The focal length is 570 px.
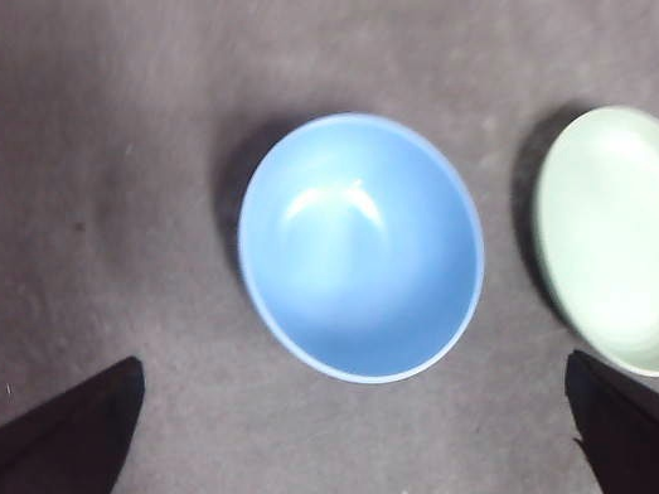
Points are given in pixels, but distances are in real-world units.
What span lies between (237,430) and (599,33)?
425mm

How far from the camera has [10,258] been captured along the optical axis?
273 millimetres

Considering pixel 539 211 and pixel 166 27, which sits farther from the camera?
pixel 539 211

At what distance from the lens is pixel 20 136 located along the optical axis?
0.930ft

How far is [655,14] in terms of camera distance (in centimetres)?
50.9

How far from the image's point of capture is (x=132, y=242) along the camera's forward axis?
0.29 meters

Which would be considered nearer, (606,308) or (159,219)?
(159,219)

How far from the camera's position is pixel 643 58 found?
490mm

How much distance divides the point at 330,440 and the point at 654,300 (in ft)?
0.94

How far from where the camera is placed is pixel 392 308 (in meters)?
0.33

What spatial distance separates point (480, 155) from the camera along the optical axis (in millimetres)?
397

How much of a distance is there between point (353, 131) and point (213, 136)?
7.9cm

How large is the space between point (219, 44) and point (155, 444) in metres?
0.22

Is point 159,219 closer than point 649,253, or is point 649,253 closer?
point 159,219

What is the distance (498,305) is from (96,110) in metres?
0.27

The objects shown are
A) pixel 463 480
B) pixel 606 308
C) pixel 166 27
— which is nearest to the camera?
pixel 166 27

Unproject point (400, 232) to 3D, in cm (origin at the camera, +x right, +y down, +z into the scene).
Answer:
(4.3, -0.9, 34.5)

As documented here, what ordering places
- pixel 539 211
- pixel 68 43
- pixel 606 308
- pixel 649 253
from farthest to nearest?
pixel 649 253 → pixel 606 308 → pixel 539 211 → pixel 68 43

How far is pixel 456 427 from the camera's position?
353 millimetres

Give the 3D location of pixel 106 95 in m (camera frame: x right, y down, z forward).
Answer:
(-0.116, -0.079, 0.303)

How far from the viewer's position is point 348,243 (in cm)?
34.0

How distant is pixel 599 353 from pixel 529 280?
78 millimetres

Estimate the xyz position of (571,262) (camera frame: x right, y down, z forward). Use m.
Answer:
(0.174, 0.011, 0.405)
